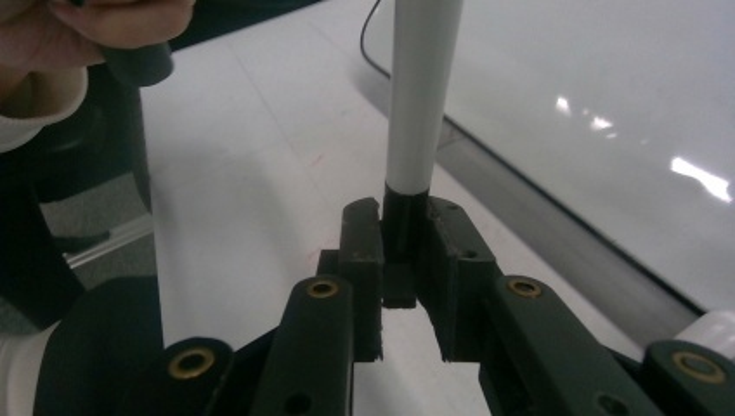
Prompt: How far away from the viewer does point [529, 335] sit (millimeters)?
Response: ~57 mm.

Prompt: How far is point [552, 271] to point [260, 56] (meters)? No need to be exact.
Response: ~0.35 m.

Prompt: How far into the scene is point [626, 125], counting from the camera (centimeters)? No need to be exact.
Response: ~15 cm.

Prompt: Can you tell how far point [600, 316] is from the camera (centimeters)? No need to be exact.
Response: ~16 cm.

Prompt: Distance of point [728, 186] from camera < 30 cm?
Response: Yes.

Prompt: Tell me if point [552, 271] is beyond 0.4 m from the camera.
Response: No.

